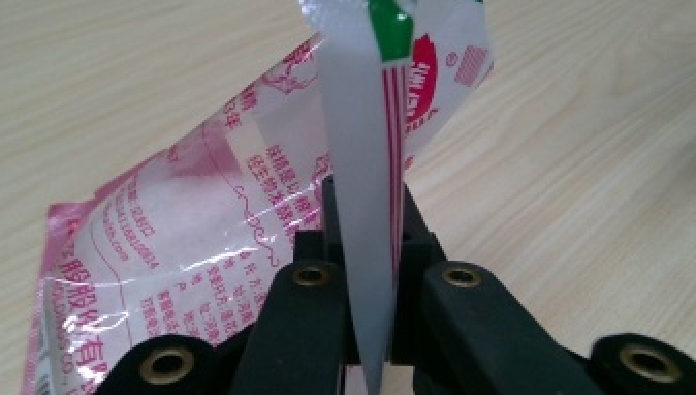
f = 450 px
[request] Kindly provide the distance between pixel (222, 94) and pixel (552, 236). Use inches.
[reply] 7.5 in
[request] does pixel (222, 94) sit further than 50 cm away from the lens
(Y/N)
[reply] N
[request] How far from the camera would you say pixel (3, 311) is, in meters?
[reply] 0.169 m
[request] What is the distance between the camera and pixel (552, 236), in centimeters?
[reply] 20.4 cm
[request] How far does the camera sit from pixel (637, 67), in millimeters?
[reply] 291 mm
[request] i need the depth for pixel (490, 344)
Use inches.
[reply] 2.4 in
